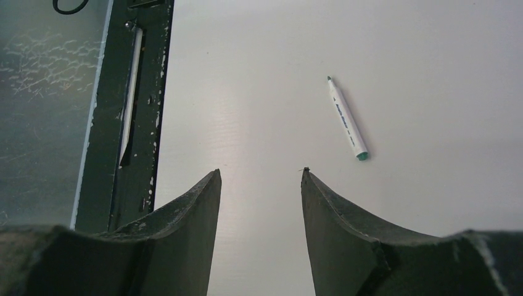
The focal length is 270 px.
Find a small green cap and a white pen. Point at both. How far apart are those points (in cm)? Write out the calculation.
Small green cap: pixel (362, 156), depth ≈ 29.6 cm
White pen: pixel (337, 97), depth ≈ 31.6 cm
Offset in the image plane ≈ 7.4 cm
Depth offset = 31.6 − 29.6 = 2.0 cm
Distance = √(offset in the image plane² + depth offset²) = √(7.4² + 2.0²) = 7.7 cm
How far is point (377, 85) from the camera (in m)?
0.314
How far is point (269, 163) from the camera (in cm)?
32.4
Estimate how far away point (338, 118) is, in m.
0.317
